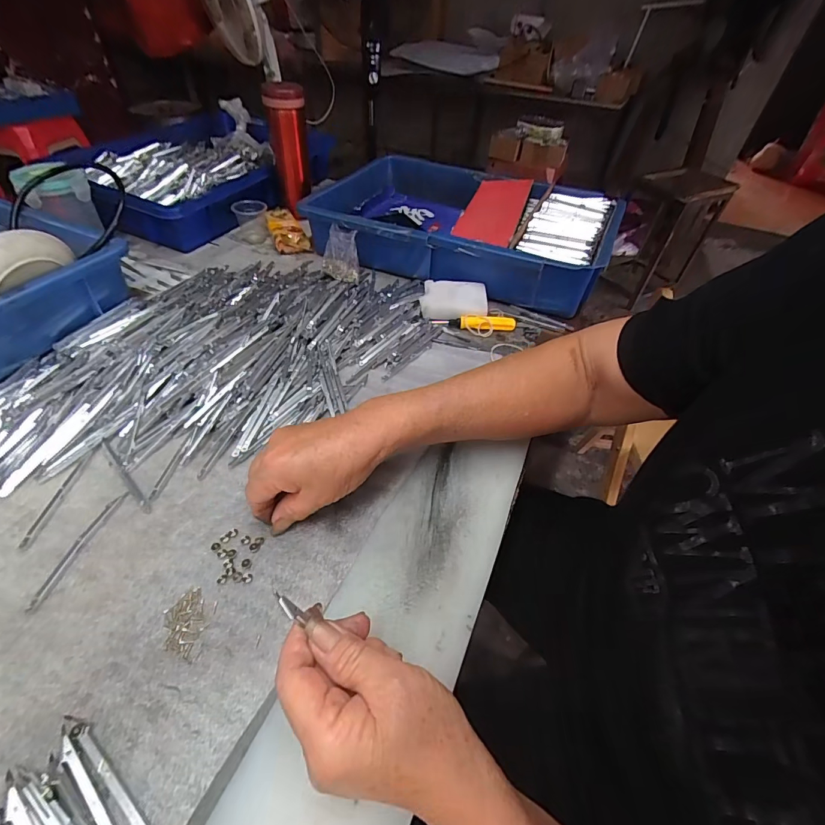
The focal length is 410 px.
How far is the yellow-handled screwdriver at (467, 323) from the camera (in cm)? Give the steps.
Edges: (433, 323), (517, 323)
Real size across the view ≈ 10.7 cm
Size in the image = 517 - 433 = 84 px
Distance = focal length × real size / size in the image = 410 × 10.7 / 84 = 52.2 cm
